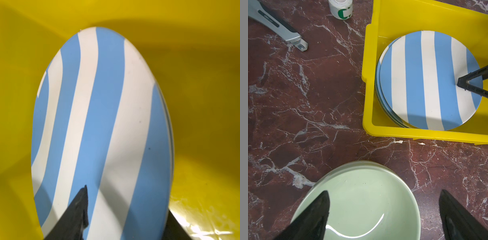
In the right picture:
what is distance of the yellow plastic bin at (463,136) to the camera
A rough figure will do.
The yellow plastic bin at (463,136) has a depth from the camera of 8 in.
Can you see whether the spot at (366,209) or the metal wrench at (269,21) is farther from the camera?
Checking the spot at (366,209) against the metal wrench at (269,21), the farther from the camera turns out to be the metal wrench at (269,21).
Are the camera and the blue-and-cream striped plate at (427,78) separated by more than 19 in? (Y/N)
N
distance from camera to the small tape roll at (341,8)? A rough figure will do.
The camera depth at the small tape roll at (341,8) is 12 in.
